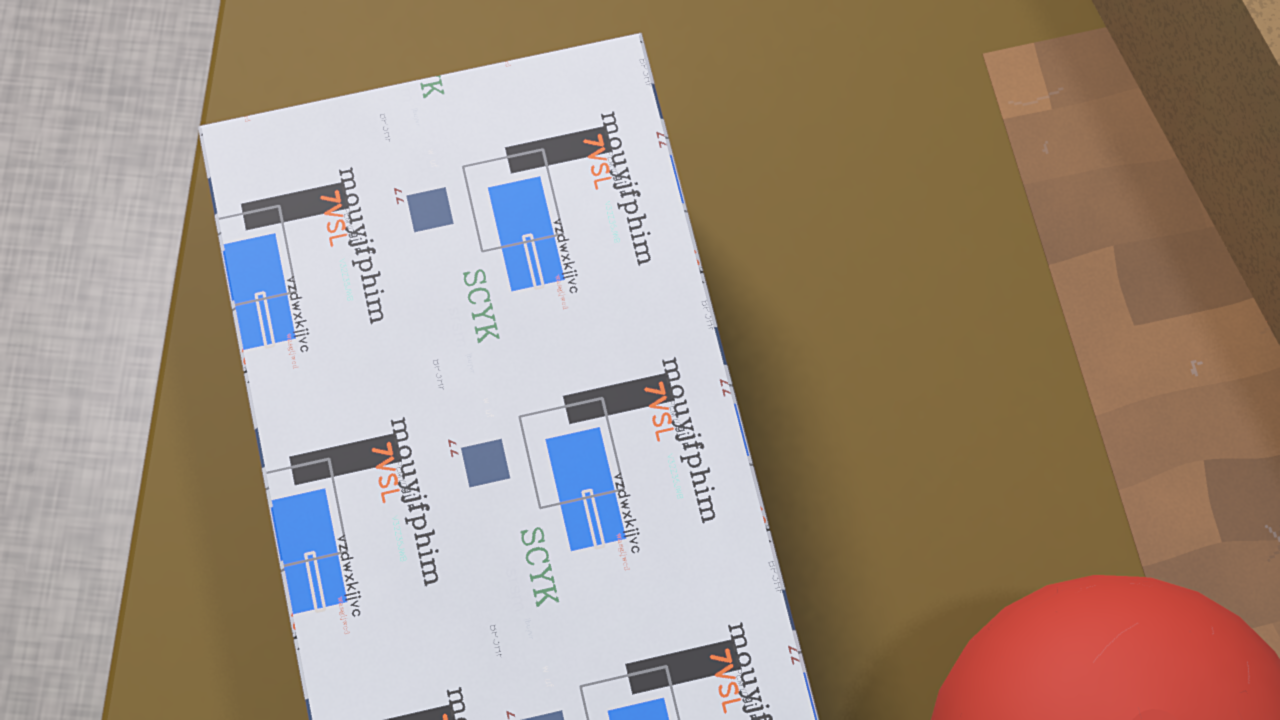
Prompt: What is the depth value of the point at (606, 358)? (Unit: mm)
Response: 482 mm

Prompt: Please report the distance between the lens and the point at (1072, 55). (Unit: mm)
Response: 577 mm

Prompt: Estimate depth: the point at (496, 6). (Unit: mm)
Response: 582 mm

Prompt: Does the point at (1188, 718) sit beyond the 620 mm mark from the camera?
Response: no

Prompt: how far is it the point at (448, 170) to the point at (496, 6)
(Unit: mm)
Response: 100 mm

